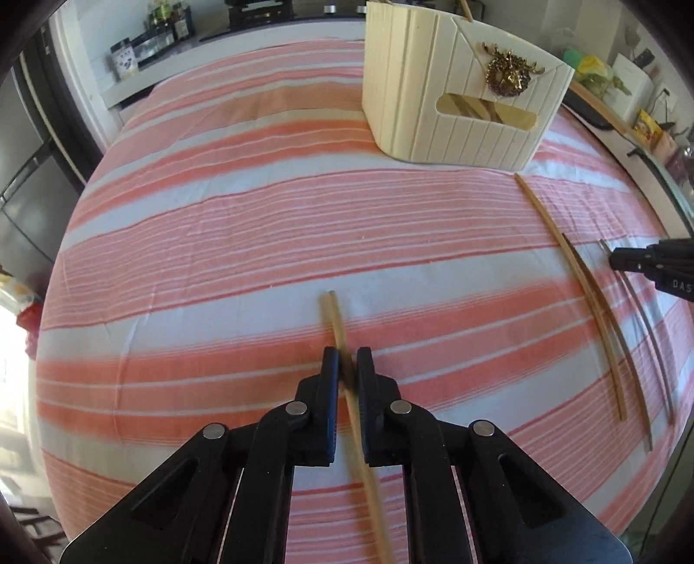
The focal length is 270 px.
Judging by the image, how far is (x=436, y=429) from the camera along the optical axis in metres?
0.068

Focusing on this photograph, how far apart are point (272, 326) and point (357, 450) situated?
0.244 ft

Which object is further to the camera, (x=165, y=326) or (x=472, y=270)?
(x=472, y=270)

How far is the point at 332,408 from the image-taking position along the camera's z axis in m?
0.082

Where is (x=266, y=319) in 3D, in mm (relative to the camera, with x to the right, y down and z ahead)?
(-41, 17, 134)

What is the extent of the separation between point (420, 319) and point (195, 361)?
0.122 m

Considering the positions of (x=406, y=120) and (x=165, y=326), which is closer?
(x=165, y=326)

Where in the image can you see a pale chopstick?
(335, 317)

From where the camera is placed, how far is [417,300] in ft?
0.463

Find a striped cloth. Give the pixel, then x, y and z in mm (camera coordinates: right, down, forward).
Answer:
[243,225], at (-65, -39, 161)

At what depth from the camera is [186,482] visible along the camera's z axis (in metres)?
0.050

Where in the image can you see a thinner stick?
(642,312)

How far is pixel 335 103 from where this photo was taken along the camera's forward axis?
9.25 inches

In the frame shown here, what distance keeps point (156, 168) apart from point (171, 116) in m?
0.134

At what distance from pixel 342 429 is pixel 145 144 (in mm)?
349

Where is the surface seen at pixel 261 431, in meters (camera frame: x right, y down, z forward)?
(-0.024, 0.042, 0.067)

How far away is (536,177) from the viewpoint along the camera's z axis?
199mm

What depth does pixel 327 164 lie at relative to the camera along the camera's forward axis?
7.37 inches

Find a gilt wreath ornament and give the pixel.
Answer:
(509, 75)

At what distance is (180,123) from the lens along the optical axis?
232mm

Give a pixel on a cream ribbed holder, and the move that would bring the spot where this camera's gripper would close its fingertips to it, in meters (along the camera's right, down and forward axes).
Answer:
[438, 108], offset (0.066, -0.160, 0.018)

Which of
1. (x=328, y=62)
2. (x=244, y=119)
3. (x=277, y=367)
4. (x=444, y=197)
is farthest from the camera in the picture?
(x=328, y=62)
